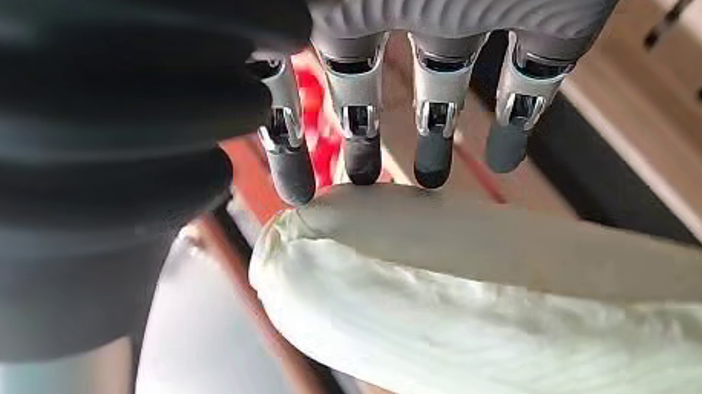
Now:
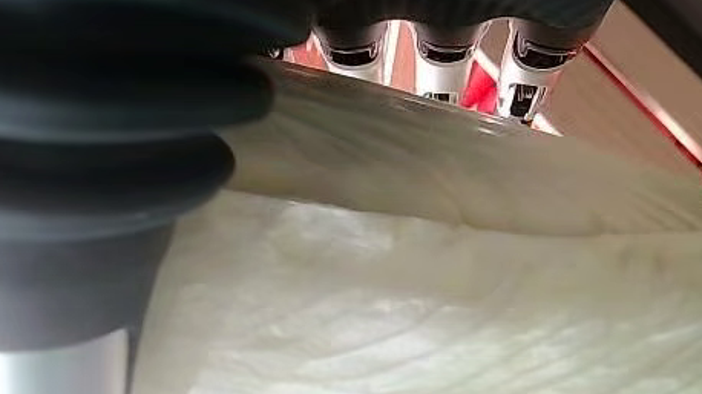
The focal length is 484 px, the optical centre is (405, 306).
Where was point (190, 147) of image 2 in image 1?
on the gripper
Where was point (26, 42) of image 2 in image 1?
on the gripper
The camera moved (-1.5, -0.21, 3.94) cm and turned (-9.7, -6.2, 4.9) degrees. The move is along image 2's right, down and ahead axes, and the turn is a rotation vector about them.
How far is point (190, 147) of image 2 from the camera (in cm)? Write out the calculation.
Match in image 1: it moves with the camera, so can't triangulate
Depth by eye ~ 6.7 cm
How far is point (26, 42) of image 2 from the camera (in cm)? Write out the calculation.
Match in image 1: it moves with the camera, so can't triangulate
Depth by eye ~ 4.8 cm
